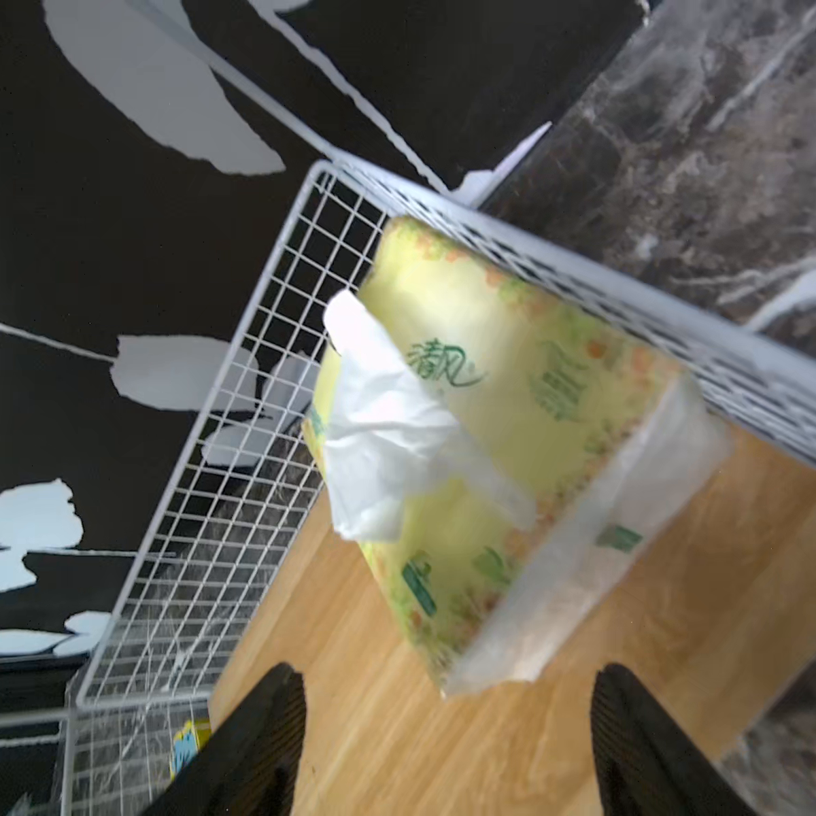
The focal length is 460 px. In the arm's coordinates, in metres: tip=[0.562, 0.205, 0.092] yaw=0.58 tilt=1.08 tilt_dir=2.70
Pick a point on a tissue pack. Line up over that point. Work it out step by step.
Tissue pack: pixel (536, 397)
Where the gripper would land: (607, 660)
Error right in the picture ≈ 0.020 m, after correcting for the viewing angle (in raw pixels, the point is left of the landing spot)
Error up in the picture ≈ 0.058 m
Picture right, in the arm's axes = (cos(yaw), sin(yaw)) = (cos(0.58), sin(0.58)) = (0.836, 0.548)
Picture up, in the arm's axes = (-sin(yaw), cos(yaw)) = (-0.548, 0.836)
Move = error right * picture right + error up * picture up = 0.020 * (0.836, 0.548) + 0.058 * (-0.548, 0.836) = (-0.015, 0.059) m
Target = tip + move = (0.562, 0.205) + (-0.015, 0.059) = (0.547, 0.264) m
Length of the move = sqrt((-0.015)^2 + 0.059^2) = 0.061 m
Lined up before moving (within 0.02 m)? 0.061 >= 0.02, so no
